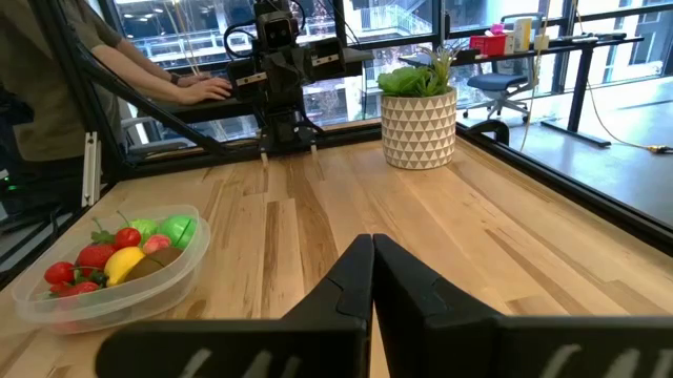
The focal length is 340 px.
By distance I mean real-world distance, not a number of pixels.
Find the distance between the spot at (x=286, y=61) and the spot at (x=599, y=300). Approximately 50.3 cm.
Depth to the spot at (x=508, y=259), please. Approximately 36.7 cm.
Give me the depth of the spot at (x=599, y=300). Approximately 30.3 cm.
How much more depth does the spot at (x=63, y=184) have than the spot at (x=286, y=61)? Approximately 17.1 cm.
Determine whether the spot at (x=536, y=279) is positioned farther from the camera than the spot at (x=529, y=189). No.
So how far away from us is the spot at (x=485, y=187) in this picture? Approximately 52.6 cm.
How far from the spot at (x=508, y=259) is the spot at (x=485, y=187)? Approximately 18.3 cm.
What's the 3D distance the spot at (x=63, y=184) to the spot at (x=536, y=279)? Approximately 87.4 cm.
